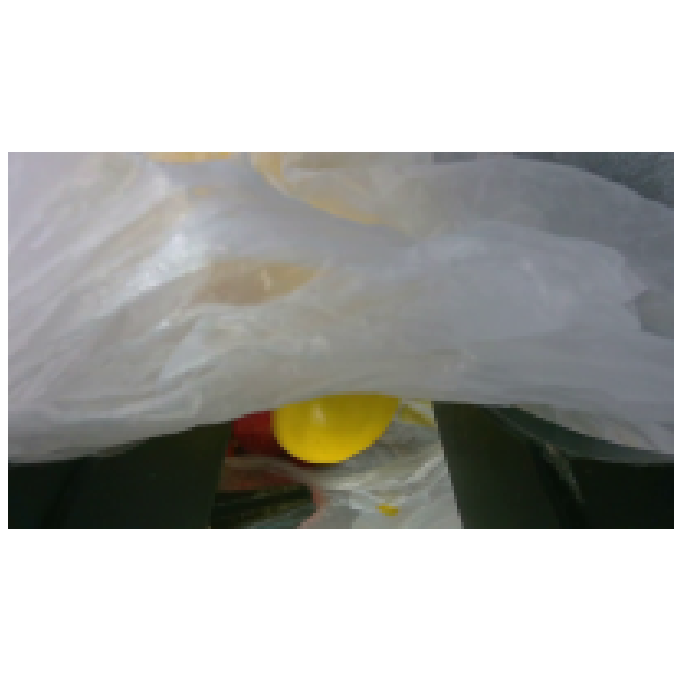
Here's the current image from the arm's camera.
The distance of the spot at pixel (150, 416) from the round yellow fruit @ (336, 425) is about six centimetres.
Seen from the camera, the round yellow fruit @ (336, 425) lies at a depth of fourteen centimetres.
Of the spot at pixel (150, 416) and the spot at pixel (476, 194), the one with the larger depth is the spot at pixel (476, 194).
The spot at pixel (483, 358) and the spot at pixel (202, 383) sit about nine centimetres from each other.
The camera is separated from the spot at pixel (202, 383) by twelve centimetres.
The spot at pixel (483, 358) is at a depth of twelve centimetres.
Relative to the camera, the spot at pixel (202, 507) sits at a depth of eleven centimetres.
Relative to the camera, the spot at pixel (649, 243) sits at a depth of twelve centimetres.
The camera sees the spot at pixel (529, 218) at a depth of thirteen centimetres.
